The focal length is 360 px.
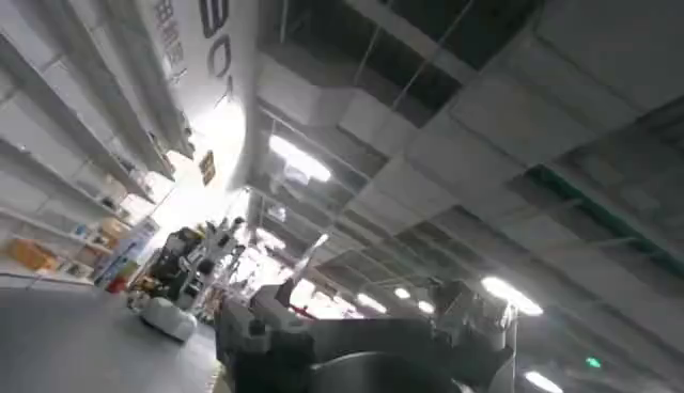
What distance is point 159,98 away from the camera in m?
2.903

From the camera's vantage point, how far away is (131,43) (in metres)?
2.302

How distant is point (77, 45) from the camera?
1.928 meters

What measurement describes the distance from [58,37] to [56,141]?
2.649ft

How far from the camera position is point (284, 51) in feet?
15.682

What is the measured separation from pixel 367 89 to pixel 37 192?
345.1cm

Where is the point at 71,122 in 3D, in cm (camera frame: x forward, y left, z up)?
(222.9, 175.3, 51.7)

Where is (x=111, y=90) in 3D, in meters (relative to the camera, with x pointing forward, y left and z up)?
(2.310, 1.547, 0.746)

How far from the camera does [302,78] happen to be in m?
4.691

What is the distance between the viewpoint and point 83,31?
1763 mm

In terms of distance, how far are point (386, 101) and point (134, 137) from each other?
282.0cm

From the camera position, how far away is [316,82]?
15.335ft

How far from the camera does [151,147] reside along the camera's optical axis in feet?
10.379

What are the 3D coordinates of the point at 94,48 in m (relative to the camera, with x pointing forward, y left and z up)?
(1.882, 1.354, 0.833)

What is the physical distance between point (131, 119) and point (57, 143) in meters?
0.498

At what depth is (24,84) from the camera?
75.18 inches

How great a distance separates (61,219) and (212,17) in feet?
7.347
